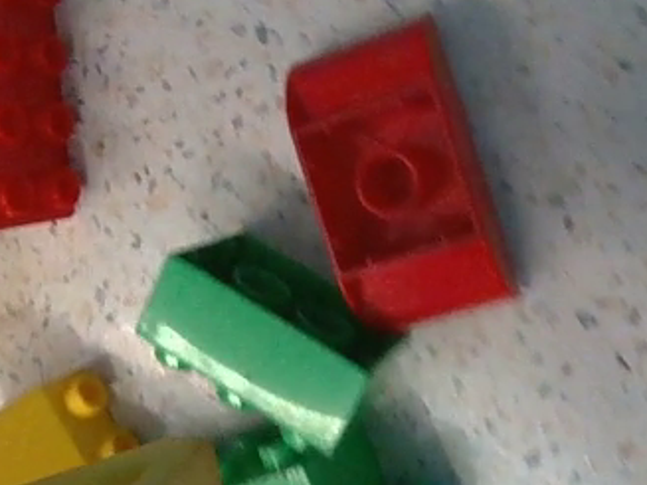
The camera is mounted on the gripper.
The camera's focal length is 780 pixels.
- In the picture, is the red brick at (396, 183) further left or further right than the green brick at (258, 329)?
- Right
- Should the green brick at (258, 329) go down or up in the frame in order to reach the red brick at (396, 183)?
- Up
